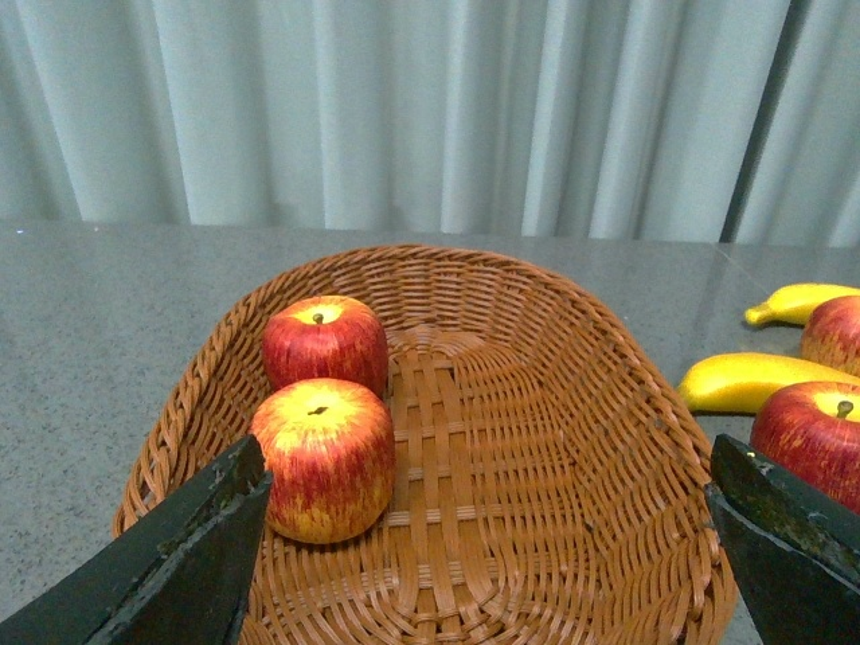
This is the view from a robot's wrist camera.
With x counting up from the image's left edge, would assigning the red-and-yellow apple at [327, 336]'s x to the curved banana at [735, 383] by mistake give an x that is too large or too small? -> too small
If the picture were reflected across its vertical centre line, is the curved banana then to the left or right of the red-and-yellow apple? -> left
